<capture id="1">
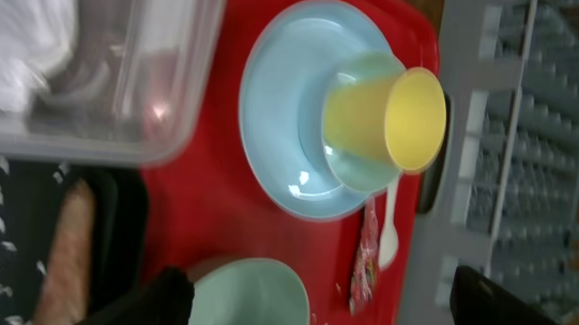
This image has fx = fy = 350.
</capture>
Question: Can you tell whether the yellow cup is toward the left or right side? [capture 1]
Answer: right

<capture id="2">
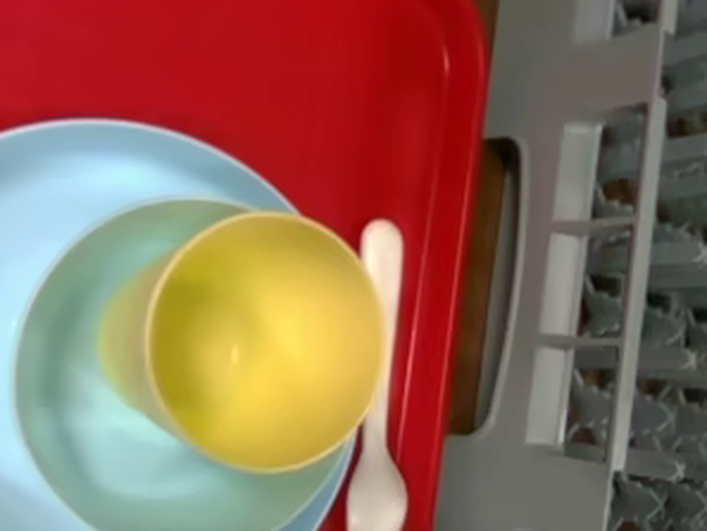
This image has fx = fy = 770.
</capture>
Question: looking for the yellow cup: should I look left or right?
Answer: left

